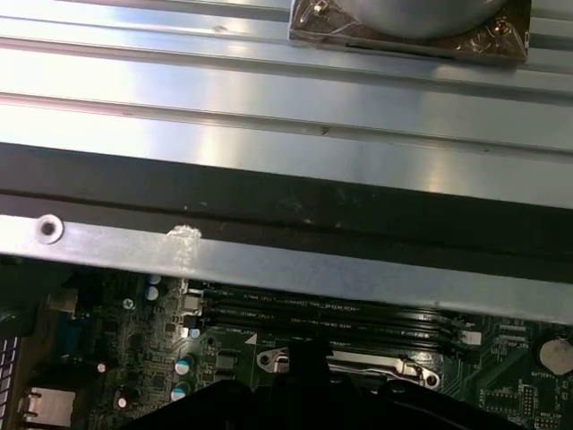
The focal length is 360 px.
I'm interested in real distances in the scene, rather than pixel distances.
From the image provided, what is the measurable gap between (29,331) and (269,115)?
7.33 inches

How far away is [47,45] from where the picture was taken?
0.784ft

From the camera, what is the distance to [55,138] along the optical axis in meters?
0.232

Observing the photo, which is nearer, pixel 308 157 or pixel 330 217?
pixel 330 217

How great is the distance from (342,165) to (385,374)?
13.3cm

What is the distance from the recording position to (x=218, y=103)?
0.243m

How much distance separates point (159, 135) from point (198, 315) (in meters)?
0.126

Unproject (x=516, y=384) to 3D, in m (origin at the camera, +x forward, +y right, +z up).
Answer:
(0.200, 0.132, -0.094)

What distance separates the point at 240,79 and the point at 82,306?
6.86 inches

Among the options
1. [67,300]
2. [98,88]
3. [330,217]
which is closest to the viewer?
[330,217]

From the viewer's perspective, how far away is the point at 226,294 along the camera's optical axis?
0.205m

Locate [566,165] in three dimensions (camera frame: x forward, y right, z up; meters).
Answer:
(0.240, 0.193, 0.038)

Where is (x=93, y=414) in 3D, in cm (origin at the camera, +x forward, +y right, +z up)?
(20.1, -11.0, -11.2)

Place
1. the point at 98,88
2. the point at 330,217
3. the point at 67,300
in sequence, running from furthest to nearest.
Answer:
the point at 98,88, the point at 67,300, the point at 330,217

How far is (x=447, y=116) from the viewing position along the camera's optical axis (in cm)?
24.3

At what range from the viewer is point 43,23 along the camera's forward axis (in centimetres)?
24.1

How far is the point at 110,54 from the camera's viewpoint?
0.792 ft

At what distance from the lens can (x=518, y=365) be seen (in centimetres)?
20.1

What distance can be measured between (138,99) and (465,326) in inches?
9.71

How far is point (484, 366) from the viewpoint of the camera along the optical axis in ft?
0.660

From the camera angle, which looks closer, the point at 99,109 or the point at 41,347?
the point at 41,347

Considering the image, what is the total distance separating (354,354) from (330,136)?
5.61 inches

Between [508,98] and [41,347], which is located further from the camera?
[508,98]
